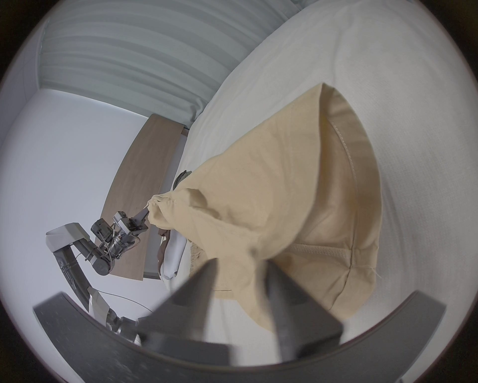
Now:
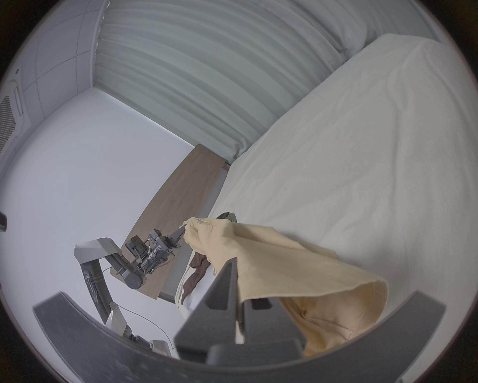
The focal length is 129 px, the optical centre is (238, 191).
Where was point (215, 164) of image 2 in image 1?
[173, 131]
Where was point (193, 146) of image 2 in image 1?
[146, 117]
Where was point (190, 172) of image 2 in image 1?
[148, 144]
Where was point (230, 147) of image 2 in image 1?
[185, 111]
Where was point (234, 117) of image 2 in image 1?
[184, 77]
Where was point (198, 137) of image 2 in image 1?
[152, 106]
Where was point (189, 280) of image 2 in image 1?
[160, 249]
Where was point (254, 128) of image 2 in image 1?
[208, 86]
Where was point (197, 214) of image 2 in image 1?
[161, 185]
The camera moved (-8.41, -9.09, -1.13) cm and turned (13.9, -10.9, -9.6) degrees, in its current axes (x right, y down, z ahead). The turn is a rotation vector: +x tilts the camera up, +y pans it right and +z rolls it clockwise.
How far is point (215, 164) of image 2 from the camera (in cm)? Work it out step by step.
Match in image 1: (173, 131)
Lens distortion: too large to triangulate
Depth by eye ≈ 143.7 cm
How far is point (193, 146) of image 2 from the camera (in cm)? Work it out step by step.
Match in image 1: (146, 117)
Lens distortion: too large to triangulate
Depth by eye ≈ 145.6 cm
